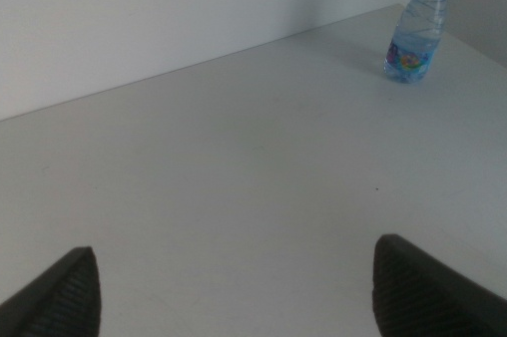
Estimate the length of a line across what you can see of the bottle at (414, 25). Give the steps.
Real size: about 6.1 cm
Opposite edges: (400, 21), (440, 35)
Apparent size = sqrt((440 - 400)^2 + (35 - 21)^2) = 42 px
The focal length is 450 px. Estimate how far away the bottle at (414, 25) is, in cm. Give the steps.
Depth = focal length * real size / apparent size = 450 * 6.1 / 42 = 65.4 cm
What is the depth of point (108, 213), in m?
0.521
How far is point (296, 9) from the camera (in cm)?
75.6
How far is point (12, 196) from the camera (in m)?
0.537
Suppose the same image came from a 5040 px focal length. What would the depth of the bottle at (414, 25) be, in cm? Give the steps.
Depth = focal length * real size / apparent size = 5040 * 6.1 / 42 = 732.0 cm
